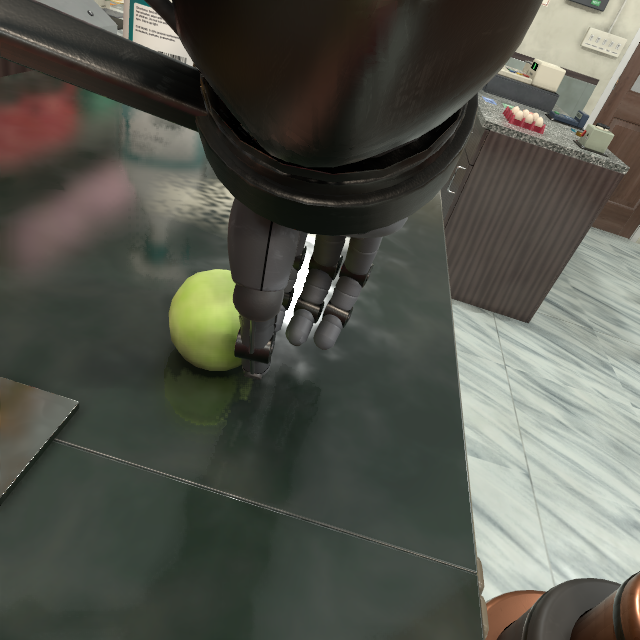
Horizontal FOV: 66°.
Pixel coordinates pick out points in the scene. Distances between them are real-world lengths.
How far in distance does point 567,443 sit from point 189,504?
2053mm

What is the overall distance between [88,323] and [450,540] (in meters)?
0.19

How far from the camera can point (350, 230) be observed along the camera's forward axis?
0.368 feet

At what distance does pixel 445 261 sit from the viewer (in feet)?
1.31

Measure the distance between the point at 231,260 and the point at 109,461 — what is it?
88 mm

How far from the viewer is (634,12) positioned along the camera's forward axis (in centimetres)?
340.0

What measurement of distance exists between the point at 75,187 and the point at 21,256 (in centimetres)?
9.2

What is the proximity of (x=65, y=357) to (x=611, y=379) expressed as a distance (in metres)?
2.65

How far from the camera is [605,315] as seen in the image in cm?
293.3

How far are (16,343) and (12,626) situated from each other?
4.67 inches

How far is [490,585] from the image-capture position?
4.461ft

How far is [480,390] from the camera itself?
204.0 centimetres

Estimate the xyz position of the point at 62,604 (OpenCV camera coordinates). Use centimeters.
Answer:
(-7.5, 8.3, 14.4)

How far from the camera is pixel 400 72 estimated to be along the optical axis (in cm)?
7.1

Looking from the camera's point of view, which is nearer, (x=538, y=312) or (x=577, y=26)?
(x=538, y=312)

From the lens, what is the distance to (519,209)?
2.28 metres

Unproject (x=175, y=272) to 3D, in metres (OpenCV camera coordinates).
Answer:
(-0.084, -0.028, 0.289)

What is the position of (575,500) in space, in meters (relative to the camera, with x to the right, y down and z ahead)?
(0.874, 0.617, 1.693)

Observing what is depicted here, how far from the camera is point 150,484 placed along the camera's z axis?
0.592ft

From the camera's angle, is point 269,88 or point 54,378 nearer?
point 269,88

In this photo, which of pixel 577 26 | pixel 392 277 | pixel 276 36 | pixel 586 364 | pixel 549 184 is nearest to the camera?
pixel 276 36

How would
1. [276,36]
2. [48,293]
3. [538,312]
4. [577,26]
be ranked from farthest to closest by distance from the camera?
[577,26] → [538,312] → [48,293] → [276,36]

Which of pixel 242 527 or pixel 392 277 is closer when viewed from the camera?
pixel 242 527
